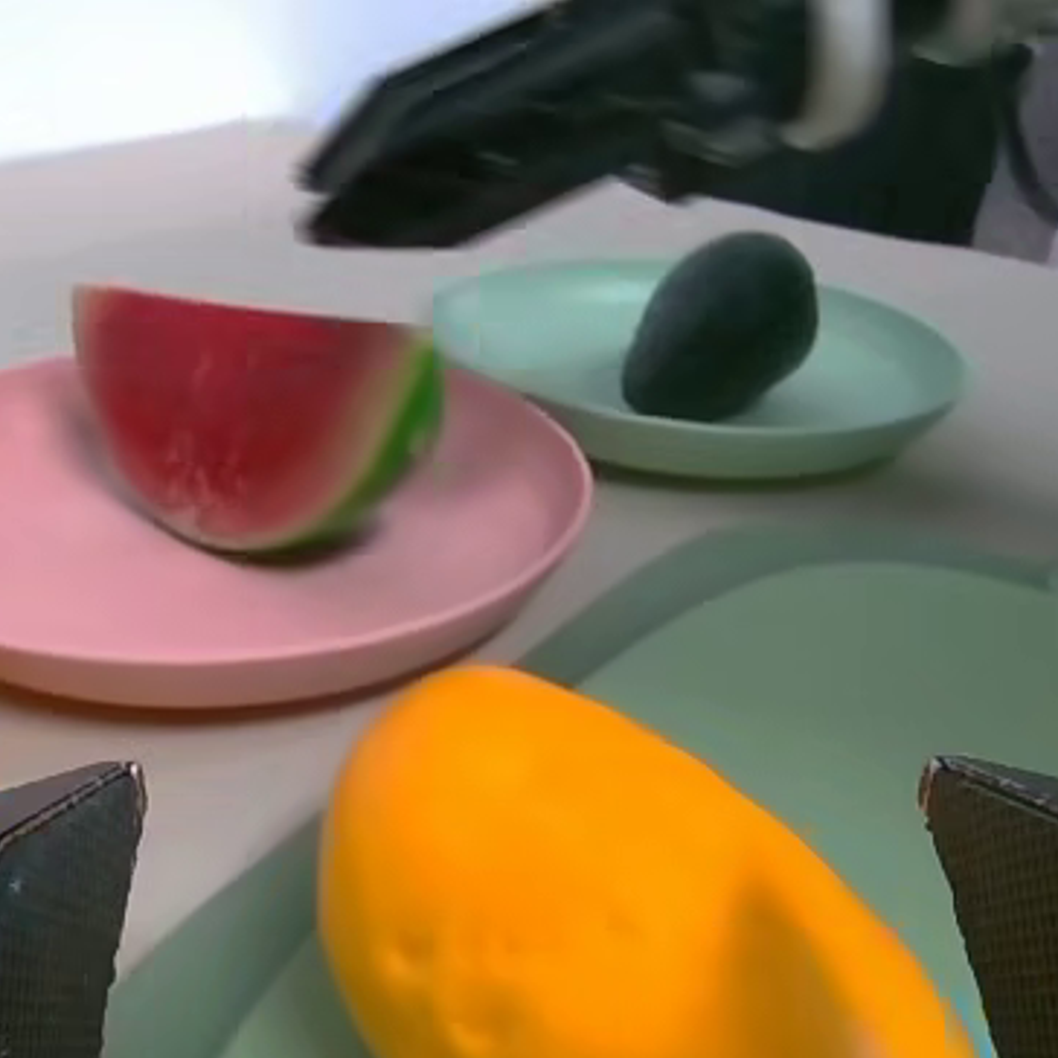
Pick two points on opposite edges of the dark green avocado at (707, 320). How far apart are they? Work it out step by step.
Physical size ≈ 5.2 cm
Edge pixels: (665, 272), (768, 391)
Size in the image = √((768 - 665)² + (391 - 272)²) = 157 px
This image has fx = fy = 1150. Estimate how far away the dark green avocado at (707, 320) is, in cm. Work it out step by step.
Distance from the camera = focal length · physical size / size in the image = 1150 · 5.2 / 157 = 38.1 cm
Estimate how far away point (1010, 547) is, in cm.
32.5
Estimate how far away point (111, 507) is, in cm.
31.6
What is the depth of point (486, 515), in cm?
31.6
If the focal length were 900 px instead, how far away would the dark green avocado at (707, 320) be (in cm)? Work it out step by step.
Distance from the camera = focal length · physical size / size in the image = 900 · 5.2 / 157 = 29.8 cm
